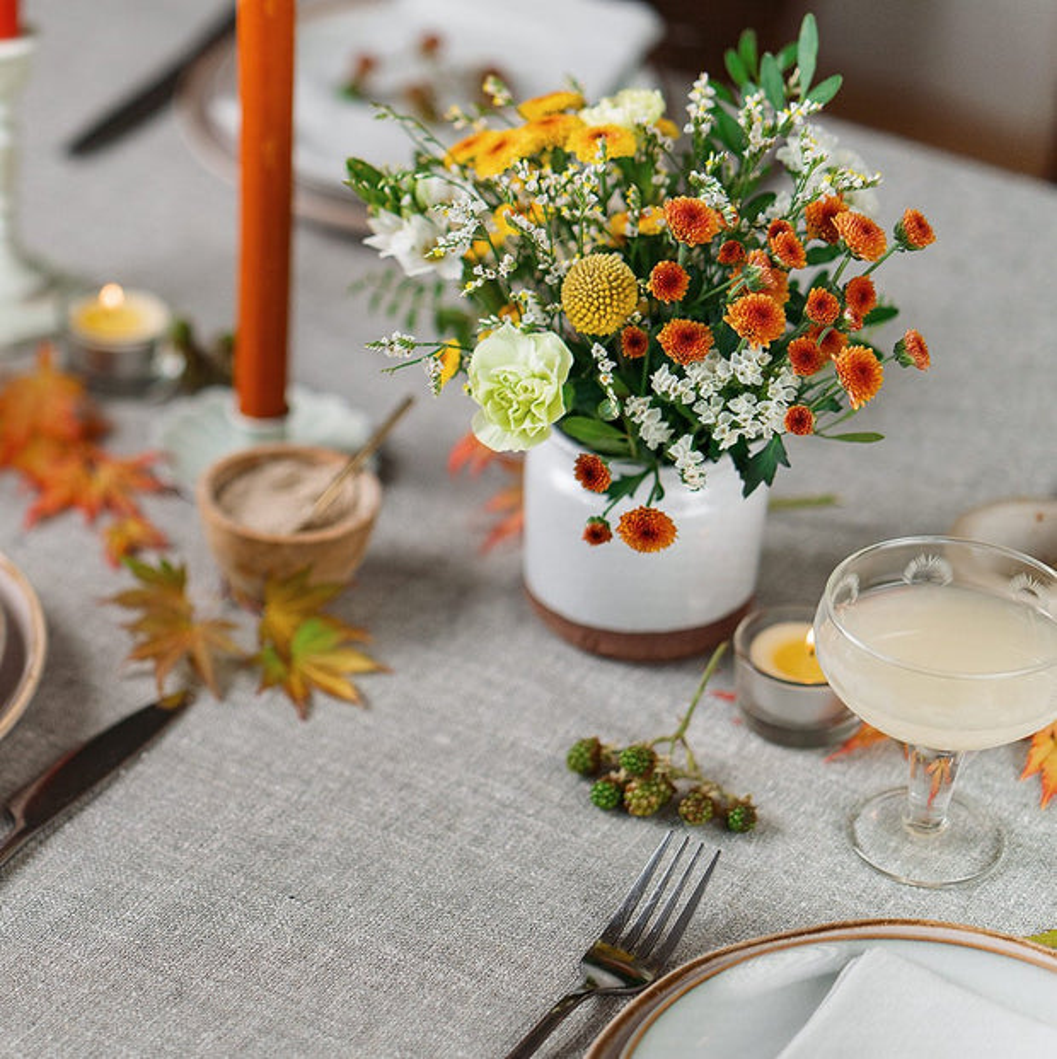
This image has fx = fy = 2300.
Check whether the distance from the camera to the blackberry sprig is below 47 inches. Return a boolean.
True
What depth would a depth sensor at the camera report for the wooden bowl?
Roughly 40.3 inches
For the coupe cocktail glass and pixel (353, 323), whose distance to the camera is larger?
Pixel (353, 323)
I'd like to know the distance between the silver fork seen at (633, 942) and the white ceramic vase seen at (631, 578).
Roughly 7.3 inches
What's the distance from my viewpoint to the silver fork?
Roughly 34.7 inches
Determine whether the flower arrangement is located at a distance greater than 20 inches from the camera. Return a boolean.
True
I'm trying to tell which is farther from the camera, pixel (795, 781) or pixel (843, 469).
Pixel (843, 469)
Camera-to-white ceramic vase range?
Roughly 39.6 inches
